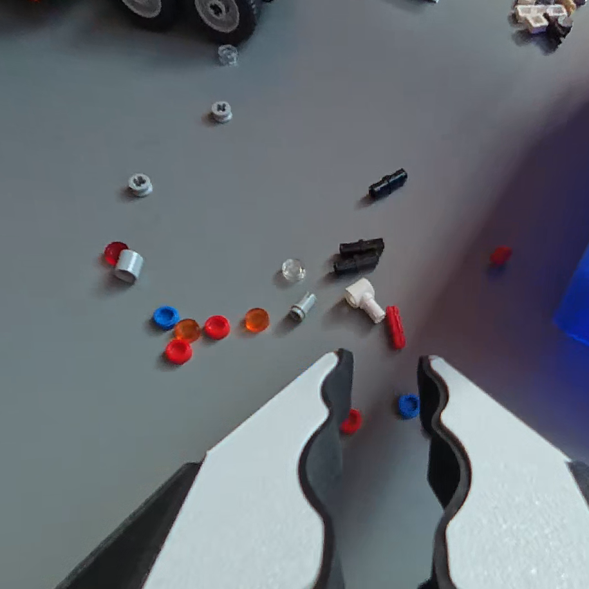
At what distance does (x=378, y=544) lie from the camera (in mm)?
138

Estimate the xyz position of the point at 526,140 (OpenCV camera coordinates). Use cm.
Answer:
(10.0, -6.3, 22.4)

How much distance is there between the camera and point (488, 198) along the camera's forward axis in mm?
208

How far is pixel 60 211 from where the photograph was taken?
0.712 feet

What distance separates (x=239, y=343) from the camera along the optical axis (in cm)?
18.0

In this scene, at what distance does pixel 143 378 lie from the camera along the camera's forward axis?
0.578ft

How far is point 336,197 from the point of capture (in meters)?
0.213

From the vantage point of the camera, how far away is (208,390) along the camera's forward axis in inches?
6.76

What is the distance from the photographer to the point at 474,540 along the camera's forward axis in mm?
69

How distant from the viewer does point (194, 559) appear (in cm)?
7.3
